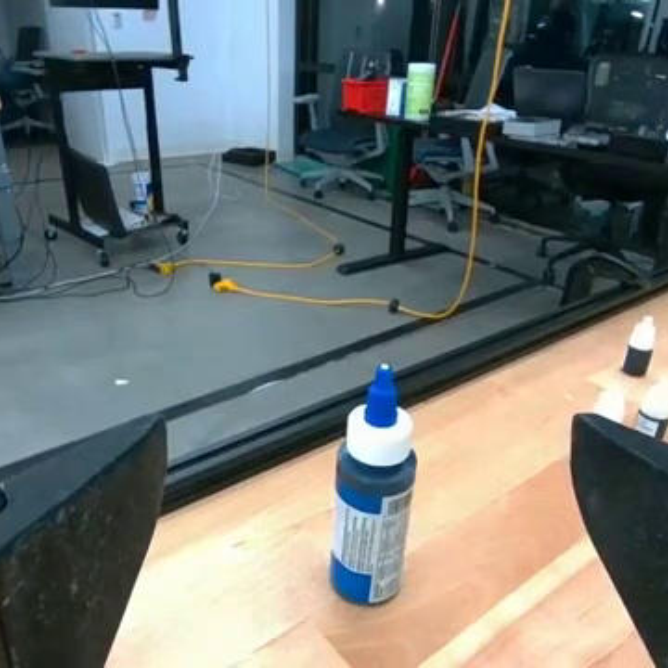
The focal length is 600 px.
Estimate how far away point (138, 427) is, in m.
0.096
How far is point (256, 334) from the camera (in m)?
2.313
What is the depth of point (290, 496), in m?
0.345
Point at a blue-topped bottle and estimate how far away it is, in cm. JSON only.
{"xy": [372, 492], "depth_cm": 24.8}
